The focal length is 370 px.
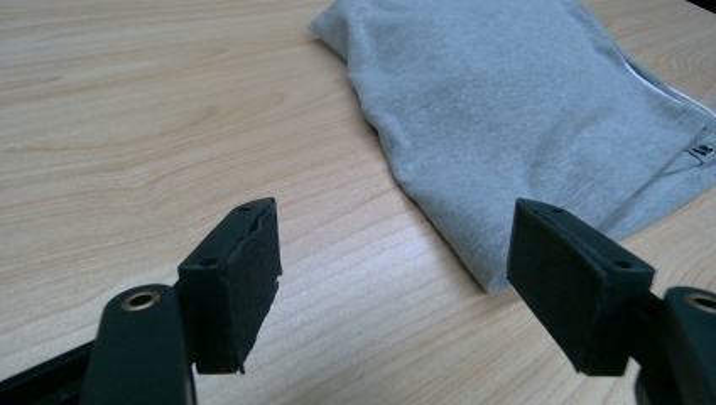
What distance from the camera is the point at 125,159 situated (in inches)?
7.22

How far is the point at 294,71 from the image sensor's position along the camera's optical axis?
9.77 inches

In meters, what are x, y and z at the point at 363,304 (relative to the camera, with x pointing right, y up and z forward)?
(0.002, -0.042, 0.150)

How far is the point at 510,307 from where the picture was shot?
0.513ft

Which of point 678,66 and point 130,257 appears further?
point 678,66

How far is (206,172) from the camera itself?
184 mm

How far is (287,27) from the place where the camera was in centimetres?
28.5

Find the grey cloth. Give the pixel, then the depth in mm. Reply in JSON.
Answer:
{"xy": [526, 110], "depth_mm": 217}

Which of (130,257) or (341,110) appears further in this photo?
(341,110)

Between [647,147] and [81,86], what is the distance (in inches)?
13.47

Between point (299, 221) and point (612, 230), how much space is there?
0.158 m

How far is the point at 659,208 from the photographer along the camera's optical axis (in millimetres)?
202

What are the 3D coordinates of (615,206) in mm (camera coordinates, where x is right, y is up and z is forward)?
(132, -2, 186)

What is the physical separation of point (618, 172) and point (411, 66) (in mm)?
130

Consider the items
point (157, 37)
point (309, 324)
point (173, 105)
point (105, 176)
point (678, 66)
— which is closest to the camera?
point (309, 324)

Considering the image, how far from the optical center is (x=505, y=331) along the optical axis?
150 mm

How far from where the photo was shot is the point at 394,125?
20.3cm

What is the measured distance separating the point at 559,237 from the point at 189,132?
189 mm
